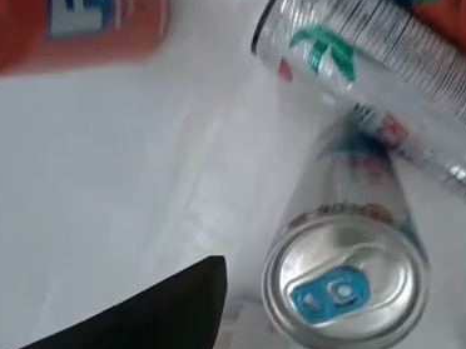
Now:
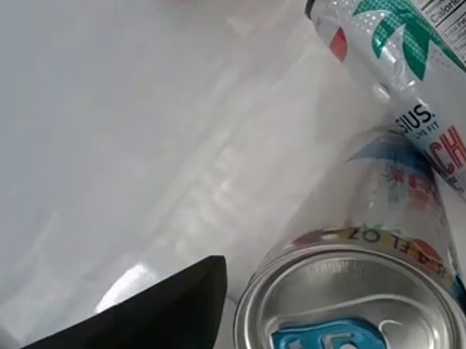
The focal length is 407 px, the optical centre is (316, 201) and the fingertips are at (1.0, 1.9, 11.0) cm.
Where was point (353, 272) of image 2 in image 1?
[335, 235]
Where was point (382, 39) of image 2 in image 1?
[318, 58]
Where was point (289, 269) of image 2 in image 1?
[291, 245]
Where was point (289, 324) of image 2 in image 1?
[300, 284]
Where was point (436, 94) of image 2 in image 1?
[369, 90]
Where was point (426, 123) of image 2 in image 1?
[368, 114]
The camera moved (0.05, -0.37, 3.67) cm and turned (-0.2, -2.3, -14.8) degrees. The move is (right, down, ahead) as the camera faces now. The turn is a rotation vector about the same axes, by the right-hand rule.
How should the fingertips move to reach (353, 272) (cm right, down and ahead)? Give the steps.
Match in image 1: (335, 235)
Lens distortion: small
Without the rotation = (335, 235) rotated by (0.2, 2.3, 14.8) degrees = (342, 239)
Parallax in y = 239 - 272 = -33 px
Pixels from centre = 239 - 201 = 38 px
Depth = (focal length × move down - pixels from centre × move ahead) / parallax = (407 × (-0.37) - 38 × 3.67) / (-33) = (-150.59 - 139.46) / (-33) = -290.05 / (-33) = 8.8 cm
Right of the camera = (x - centre x) × depth / focal length = (353 - 316) × 8.8 / 407 = 0.8 cm
Down from the camera = (y - centre y) × depth / focal length = (272 - 201) × 8.8 / 407 = 1.5 cm
Offset = (right, down, depth) - fingertips = (0.8, 1.5, 8.8) - (1.0, 1.9, 11.0) = (-0.2, -0.4, -2.2) cm
Is that point where the fingertips would close? maybe
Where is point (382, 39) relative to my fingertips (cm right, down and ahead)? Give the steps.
Match in image 1: (318, 58)
Lens distortion: small
Without the rotation = (318, 58) rotated by (0.2, 2.3, 14.8) degrees = (371, 63)
Parallax in y = 63 - 39 = 24 px
Pixels from centre = 63 - 201 = -138 px
Depth = (focal length × move down - pixels from centre × move ahead) / parallax = (407 × (-0.37) - (-138) × 3.67) / 24 = (-150.59 - (-506.46)) / 24 = 355.87 / 24 = 14.8 cm
Right of the camera = (x - centre x) × depth / focal length = (382 - 316) × 14.8 / 407 = 2.4 cm
Down from the camera = (y - centre y) × depth / focal length = (39 - 201) × 14.8 / 407 = -5.9 cm
Offset = (right, down, depth) - fingertips = (2.4, -5.9, 14.8) - (1.0, 1.9, 11.0) = (1.4, -7.8, 3.8) cm
Is that point where the fingertips would close? no
